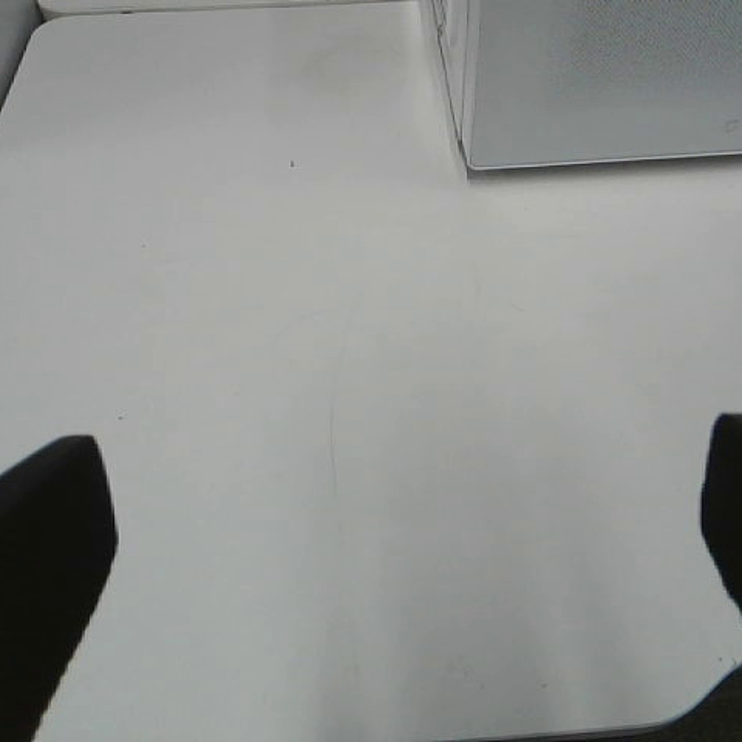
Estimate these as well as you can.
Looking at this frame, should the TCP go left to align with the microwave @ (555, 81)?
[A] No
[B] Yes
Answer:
[A]
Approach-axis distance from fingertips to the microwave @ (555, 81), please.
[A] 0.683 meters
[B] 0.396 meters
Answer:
[B]
